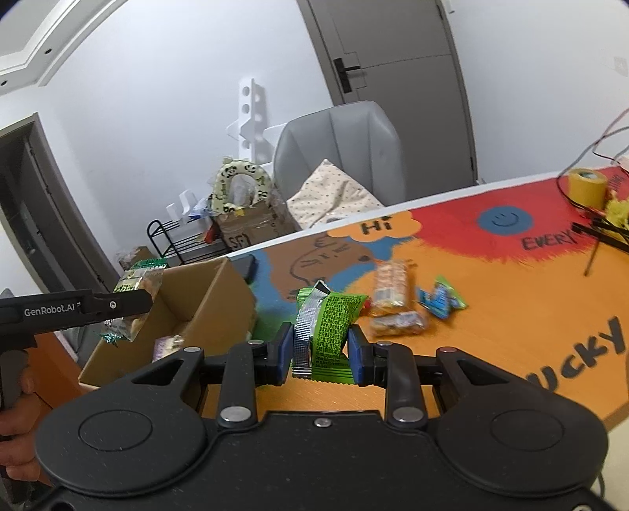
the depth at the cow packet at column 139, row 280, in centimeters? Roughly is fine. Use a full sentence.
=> The cow packet at column 139, row 280 appears at a camera distance of 20 centimeters.
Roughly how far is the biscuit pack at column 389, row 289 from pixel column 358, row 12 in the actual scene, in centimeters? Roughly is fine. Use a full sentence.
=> In the real scene, the biscuit pack at column 389, row 289 and pixel column 358, row 12 are separated by 179 centimeters, point to point.
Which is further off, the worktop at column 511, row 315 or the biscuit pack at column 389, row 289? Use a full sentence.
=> Of the worktop at column 511, row 315 and the biscuit pack at column 389, row 289, the more distant from the viewpoint is the biscuit pack.
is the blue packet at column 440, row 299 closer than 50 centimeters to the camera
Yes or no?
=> Yes
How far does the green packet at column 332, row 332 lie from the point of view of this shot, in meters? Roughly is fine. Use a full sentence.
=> From where the picture was taken, the green packet at column 332, row 332 is about 0.13 meters away.
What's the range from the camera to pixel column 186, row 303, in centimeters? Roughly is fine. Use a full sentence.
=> Pixel column 186, row 303 lies at roughly 39 centimeters from the camera.
